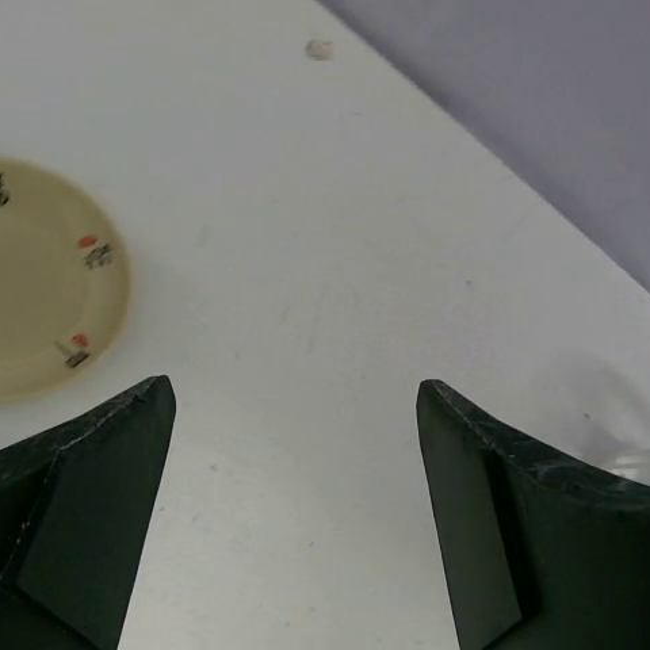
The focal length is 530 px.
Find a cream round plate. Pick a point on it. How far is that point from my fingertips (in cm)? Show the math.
Where the fingertips would meet: pixel (292, 390), depth: about 14.9 cm
Cream round plate: pixel (4, 278), depth: about 32.4 cm
Forward = object depth - fingertip depth = 32.4 - 14.9 = 17.5 cm
Right of the fingertips: about -18.3 cm
Down from the fingertips: about -4.9 cm
Total distance = sqrt(forward^2 + right^2 + down^2) = sqrt(17.5^2 + (-18.3)^2 + (-4.9)^2) = 25.8 cm
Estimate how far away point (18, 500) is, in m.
0.07
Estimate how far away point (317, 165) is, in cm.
46.4
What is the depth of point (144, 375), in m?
0.36
